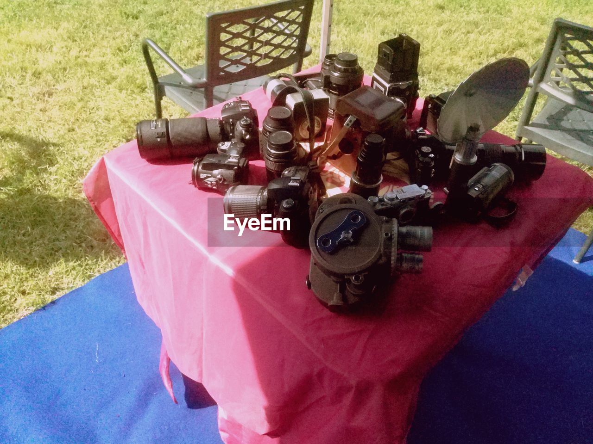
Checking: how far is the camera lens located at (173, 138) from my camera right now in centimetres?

124 centimetres.

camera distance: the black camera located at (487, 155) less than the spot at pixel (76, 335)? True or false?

True.

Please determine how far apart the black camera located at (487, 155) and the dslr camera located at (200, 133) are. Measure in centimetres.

61 centimetres.

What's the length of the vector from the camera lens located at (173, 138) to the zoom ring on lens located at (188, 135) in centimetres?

3 centimetres.

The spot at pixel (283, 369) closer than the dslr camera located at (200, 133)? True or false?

True.

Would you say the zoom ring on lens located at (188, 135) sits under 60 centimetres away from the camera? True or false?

False.

